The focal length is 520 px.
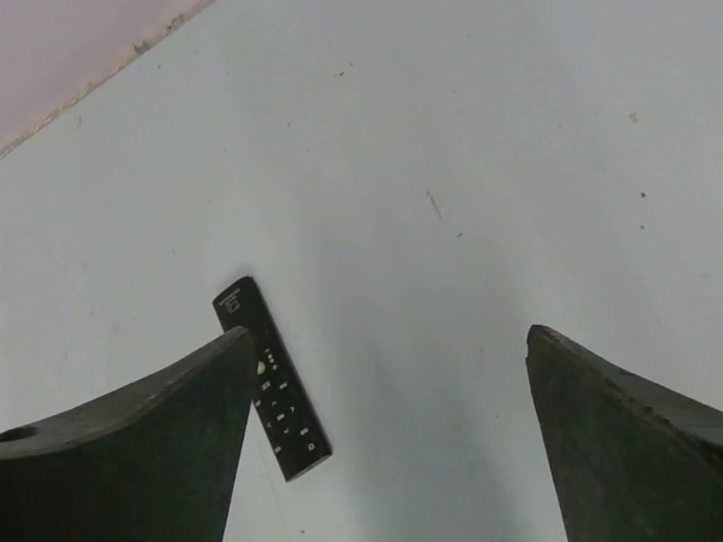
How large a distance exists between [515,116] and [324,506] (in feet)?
0.973

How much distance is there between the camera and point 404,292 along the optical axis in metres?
0.359

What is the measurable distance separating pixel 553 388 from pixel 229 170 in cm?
39.0

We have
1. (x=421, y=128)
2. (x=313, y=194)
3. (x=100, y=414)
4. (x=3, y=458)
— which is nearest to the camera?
(x=3, y=458)

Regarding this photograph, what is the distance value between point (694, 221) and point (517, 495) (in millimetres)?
191

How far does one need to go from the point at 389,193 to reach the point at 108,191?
305 millimetres

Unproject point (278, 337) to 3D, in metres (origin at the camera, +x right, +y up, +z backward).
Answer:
(-0.061, -0.050, -0.392)

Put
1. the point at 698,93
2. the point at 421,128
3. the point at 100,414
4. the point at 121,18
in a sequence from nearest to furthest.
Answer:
the point at 100,414 < the point at 698,93 < the point at 421,128 < the point at 121,18

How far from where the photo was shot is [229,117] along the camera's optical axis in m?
0.475

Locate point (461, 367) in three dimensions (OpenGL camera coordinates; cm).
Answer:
(6.5, -6.2, -33.0)

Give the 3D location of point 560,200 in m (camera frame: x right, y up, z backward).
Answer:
(0.128, 0.045, -0.327)

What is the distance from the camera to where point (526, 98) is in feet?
1.160

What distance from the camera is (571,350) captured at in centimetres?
11.6

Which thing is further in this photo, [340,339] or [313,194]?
[313,194]

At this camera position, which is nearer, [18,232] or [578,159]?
[578,159]

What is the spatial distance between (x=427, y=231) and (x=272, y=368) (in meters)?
0.149

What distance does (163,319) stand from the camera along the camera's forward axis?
1.481ft

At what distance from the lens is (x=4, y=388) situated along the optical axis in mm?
521

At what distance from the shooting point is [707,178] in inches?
11.47

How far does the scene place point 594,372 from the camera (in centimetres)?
10.1

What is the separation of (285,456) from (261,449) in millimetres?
25

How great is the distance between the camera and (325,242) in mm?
398

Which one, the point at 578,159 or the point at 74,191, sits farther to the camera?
the point at 74,191
